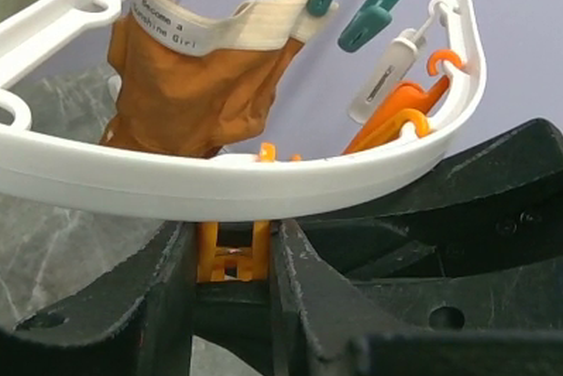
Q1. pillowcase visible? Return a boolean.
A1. false

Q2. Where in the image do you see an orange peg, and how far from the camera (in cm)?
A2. (230, 255), 15.6 cm

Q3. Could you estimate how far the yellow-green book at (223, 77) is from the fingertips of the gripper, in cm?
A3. I don't see the yellow-green book anywhere in the frame.

